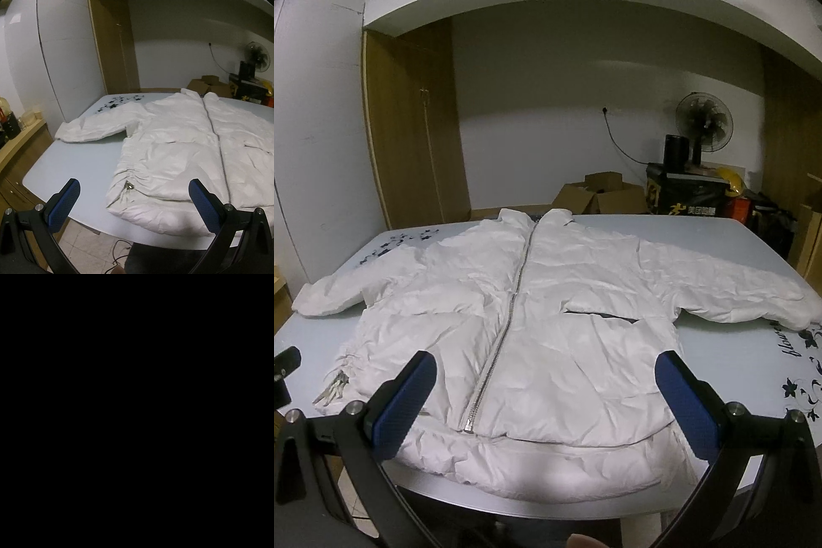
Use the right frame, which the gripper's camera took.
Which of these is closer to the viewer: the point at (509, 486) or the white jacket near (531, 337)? The point at (509, 486) is in front.
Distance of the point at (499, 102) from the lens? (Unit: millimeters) Depth: 1653 millimeters.
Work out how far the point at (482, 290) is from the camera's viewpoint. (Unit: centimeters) Its depth is about 43.5 centimeters.
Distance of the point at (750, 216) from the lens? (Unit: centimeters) 155.4 centimeters, roughly.
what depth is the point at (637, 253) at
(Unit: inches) Roughly 20.8 inches.
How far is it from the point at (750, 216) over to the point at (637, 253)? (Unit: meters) Approximately 1.789 meters.
